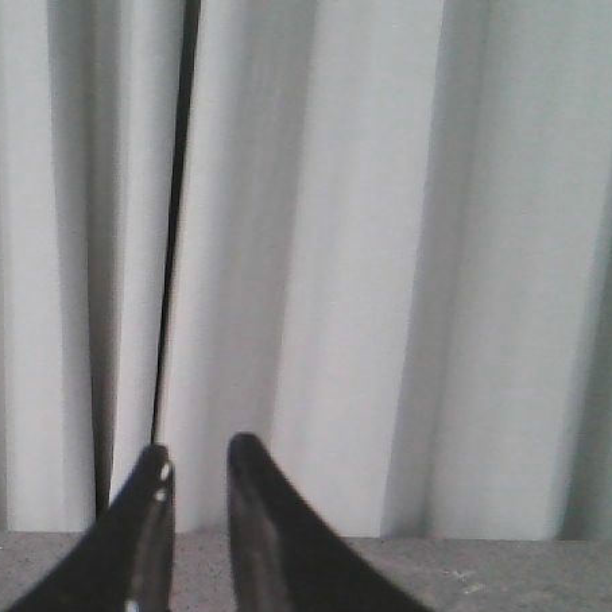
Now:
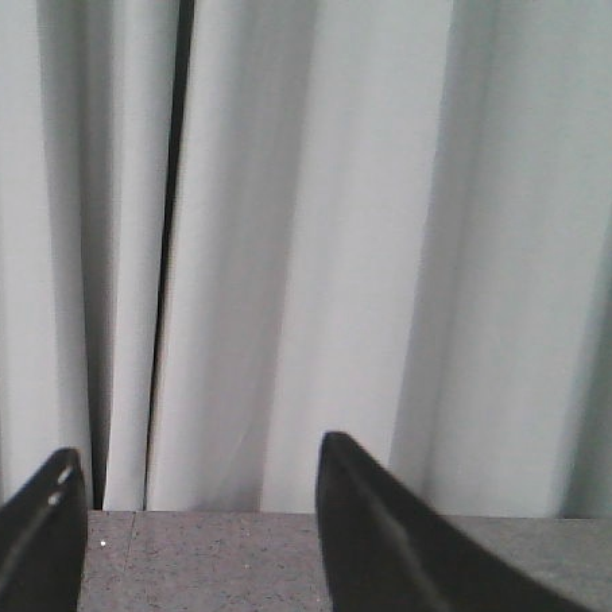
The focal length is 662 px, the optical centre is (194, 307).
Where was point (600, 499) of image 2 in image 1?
[597, 520]
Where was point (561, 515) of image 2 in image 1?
[559, 537]
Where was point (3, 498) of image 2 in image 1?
[7, 520]
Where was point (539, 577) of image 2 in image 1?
[537, 597]
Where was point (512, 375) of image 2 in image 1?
[507, 396]
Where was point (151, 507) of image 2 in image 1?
hidden
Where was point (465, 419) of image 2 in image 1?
[462, 441]
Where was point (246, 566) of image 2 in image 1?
hidden
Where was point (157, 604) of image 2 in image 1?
out of view
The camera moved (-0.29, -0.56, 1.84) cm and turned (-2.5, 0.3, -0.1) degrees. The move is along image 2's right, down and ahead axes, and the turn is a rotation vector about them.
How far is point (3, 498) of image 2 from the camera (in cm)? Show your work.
Same point in image 1: (7, 520)
Lens distortion: small
Corrected for the turn = (7, 520) rotated by (2.5, -0.3, 0.1) degrees = (5, 489)
Shift in y = 489 − 498 = -9 px, too small to triangulate
Estimated depth ≈ 69.4 cm
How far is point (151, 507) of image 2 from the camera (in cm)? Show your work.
Same point in image 1: hidden, so can't triangulate
Estimated depth ≈ 66.6 cm
